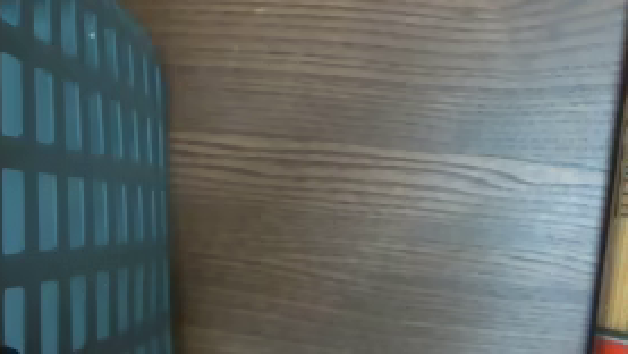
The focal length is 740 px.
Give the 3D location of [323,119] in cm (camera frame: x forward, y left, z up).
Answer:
(43.9, -0.7, 3.5)

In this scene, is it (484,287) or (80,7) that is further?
(484,287)

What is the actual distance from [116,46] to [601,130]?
0.872ft

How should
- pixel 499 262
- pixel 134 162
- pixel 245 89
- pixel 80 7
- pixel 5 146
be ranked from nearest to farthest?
1. pixel 5 146
2. pixel 80 7
3. pixel 134 162
4. pixel 499 262
5. pixel 245 89

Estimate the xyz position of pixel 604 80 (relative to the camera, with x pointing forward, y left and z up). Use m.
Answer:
(0.412, -0.170, 0.056)

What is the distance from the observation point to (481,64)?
42.4 cm

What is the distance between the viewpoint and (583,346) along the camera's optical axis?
1.333 feet

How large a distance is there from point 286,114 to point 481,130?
116 millimetres

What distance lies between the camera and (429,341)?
0.422m

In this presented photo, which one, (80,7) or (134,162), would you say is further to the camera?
(134,162)

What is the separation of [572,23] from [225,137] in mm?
217

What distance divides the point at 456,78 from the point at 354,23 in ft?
0.228

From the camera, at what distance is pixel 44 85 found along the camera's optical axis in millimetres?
262

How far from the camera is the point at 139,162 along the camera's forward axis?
375 millimetres

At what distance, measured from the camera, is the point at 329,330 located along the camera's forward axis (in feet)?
1.418

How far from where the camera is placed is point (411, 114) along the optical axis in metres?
0.430

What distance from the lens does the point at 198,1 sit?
1.498 ft

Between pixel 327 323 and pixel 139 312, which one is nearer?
pixel 139 312

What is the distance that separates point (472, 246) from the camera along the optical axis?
1.378ft

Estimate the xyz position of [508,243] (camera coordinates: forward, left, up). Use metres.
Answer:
(0.417, -0.112, -0.038)

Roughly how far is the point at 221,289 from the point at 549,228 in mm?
194

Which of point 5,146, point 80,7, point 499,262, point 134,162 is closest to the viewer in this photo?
point 5,146

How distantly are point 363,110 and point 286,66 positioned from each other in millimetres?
53
